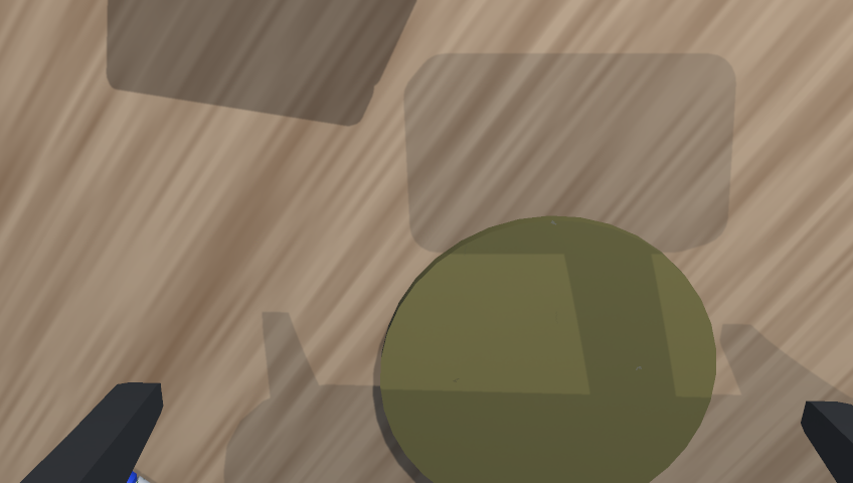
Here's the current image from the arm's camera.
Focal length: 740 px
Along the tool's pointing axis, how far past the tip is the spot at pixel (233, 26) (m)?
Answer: approximately 0.079 metres
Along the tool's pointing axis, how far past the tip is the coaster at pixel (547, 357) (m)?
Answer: approximately 0.072 metres
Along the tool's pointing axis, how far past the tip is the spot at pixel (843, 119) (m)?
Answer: approximately 0.079 metres
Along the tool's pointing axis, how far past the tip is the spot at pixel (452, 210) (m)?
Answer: approximately 0.078 metres
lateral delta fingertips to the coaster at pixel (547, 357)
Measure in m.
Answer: right by 0.023 metres
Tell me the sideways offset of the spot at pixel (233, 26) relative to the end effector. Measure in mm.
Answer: left by 55 millimetres
